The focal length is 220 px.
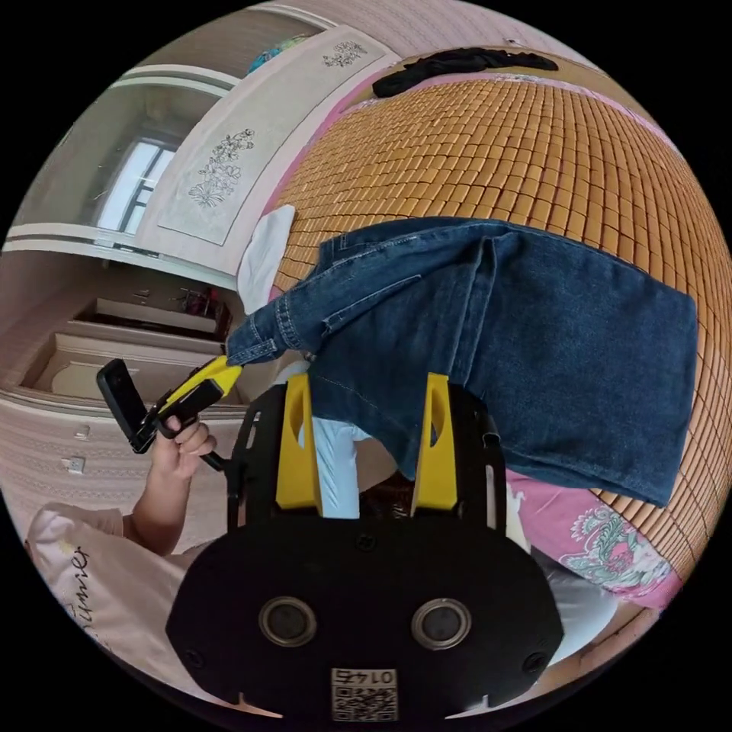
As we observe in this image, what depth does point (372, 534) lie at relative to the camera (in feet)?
0.148

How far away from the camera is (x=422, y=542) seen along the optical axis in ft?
0.140

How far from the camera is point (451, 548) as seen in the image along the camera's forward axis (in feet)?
0.133

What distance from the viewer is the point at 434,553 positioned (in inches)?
1.57

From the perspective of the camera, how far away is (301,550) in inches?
1.61
